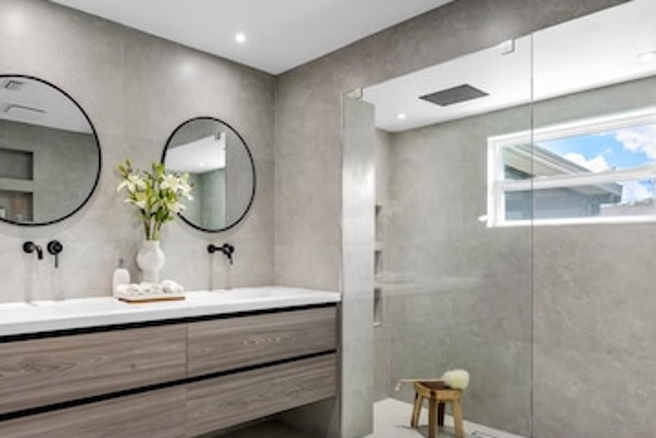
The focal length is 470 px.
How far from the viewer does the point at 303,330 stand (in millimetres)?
2830

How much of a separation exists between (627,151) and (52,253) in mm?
3367

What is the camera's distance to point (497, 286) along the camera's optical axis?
8.68 feet

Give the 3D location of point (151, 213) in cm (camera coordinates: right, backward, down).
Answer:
(-105, -265, -3)

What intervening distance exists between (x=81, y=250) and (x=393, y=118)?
199cm

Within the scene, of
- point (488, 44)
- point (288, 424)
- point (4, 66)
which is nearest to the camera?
point (4, 66)

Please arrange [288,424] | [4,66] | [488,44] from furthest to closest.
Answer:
[288,424], [488,44], [4,66]

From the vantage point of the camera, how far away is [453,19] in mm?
2810

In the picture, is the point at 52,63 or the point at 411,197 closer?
the point at 52,63

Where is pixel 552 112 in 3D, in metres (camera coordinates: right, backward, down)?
(1.37, -3.40, -0.67)

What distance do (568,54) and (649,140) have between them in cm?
82

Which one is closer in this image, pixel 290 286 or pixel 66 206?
pixel 66 206

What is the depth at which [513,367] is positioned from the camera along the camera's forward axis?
257 centimetres

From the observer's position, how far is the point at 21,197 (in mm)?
2179

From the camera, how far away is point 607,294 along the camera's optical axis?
3.18 m

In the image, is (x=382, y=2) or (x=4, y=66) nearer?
(x=4, y=66)

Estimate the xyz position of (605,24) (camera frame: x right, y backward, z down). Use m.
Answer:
(1.22, -2.49, -0.88)

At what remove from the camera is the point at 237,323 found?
245 cm

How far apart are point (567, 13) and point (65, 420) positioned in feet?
9.30

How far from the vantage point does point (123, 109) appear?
265 cm

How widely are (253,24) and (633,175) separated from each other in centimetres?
240

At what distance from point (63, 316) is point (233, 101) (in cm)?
206

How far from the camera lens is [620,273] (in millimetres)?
3152
